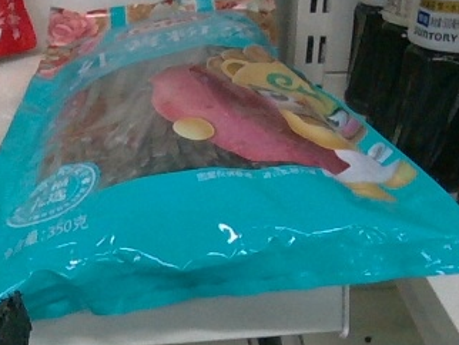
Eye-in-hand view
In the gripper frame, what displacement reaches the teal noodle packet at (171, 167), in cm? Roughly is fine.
left: 2, down: 4, forward: 14
